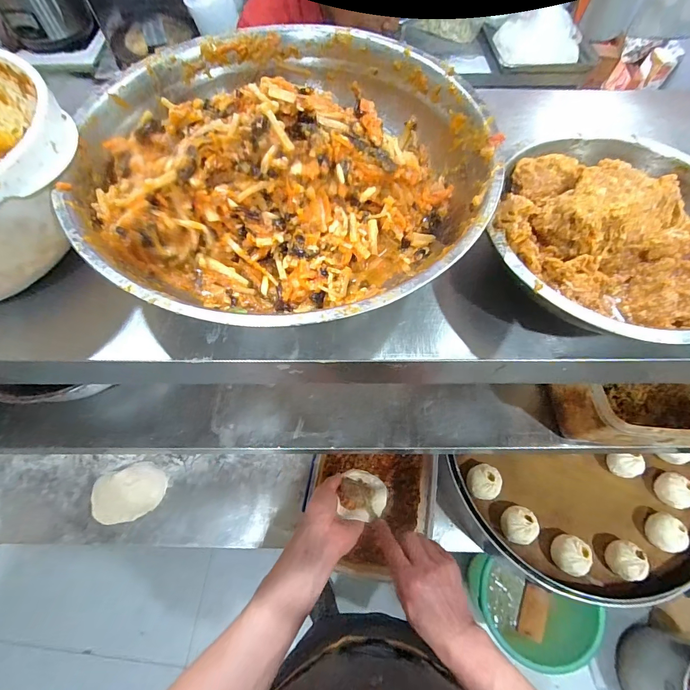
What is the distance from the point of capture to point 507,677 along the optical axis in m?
0.374

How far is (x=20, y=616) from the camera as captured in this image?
104.9 centimetres

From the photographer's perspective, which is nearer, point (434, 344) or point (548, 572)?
point (434, 344)

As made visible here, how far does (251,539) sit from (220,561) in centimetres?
79.5

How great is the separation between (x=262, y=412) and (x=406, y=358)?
12.03 inches

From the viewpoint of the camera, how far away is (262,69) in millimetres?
276

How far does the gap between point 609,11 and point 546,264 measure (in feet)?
5.490

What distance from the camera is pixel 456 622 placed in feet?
1.383

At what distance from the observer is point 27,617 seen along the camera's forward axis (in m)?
1.054

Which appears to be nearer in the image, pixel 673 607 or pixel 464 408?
pixel 464 408

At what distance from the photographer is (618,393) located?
1.551ft

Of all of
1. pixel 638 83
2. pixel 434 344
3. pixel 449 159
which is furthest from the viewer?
pixel 638 83

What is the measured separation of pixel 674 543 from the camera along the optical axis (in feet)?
1.915

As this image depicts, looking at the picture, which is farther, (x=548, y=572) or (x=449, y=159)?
(x=548, y=572)

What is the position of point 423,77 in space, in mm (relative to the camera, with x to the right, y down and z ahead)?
(55, -186, 251)

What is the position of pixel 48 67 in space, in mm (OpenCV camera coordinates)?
(-831, -779, 1016)

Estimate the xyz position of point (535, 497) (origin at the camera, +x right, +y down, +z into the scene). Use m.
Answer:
(0.348, 0.279, 0.662)

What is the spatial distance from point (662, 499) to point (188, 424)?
785 millimetres

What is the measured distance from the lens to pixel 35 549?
3.615 feet

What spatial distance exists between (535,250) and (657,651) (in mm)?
1494

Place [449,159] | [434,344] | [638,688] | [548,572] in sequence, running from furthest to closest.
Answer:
[638,688], [548,572], [449,159], [434,344]

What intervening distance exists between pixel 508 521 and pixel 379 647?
283 millimetres

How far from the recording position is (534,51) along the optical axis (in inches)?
41.70
